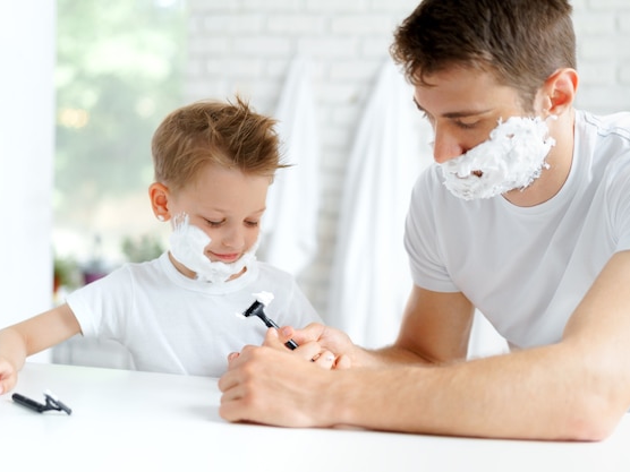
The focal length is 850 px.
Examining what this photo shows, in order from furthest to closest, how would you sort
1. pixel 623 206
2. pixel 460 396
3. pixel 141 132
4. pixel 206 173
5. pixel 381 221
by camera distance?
pixel 141 132
pixel 381 221
pixel 206 173
pixel 623 206
pixel 460 396

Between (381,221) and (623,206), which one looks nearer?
(623,206)

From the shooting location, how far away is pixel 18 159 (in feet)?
7.11

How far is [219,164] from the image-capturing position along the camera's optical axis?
1.42 m

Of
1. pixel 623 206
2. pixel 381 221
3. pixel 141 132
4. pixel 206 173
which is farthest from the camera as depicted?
pixel 141 132

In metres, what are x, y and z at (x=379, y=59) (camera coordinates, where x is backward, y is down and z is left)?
(-2.84, -0.59, -0.21)

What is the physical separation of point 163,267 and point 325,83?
151 cm

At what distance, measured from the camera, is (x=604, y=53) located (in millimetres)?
2661

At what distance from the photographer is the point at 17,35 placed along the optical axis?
2149 millimetres

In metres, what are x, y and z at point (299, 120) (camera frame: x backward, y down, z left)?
(-2.85, -0.39, 0.05)

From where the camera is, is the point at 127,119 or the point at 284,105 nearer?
the point at 284,105

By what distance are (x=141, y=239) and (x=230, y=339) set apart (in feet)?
7.06

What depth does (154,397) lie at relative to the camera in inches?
42.9

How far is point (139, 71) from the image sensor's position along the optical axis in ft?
11.8

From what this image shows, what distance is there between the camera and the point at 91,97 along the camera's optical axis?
12.0ft

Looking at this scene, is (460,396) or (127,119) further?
(127,119)

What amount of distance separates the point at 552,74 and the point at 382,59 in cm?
165

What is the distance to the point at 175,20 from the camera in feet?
11.7

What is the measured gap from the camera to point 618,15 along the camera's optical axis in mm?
2641

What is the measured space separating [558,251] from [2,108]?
1.42 m

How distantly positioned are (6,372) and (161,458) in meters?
0.42

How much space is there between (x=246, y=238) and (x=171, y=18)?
2.35m

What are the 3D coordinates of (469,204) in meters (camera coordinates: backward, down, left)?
(-1.46, -0.05, -0.27)
